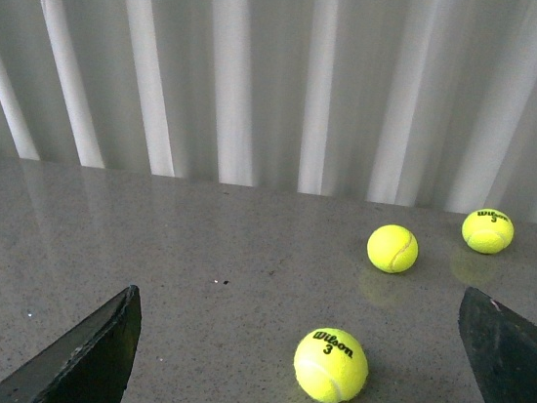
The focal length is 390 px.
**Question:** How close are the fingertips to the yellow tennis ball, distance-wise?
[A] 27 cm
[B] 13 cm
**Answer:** A

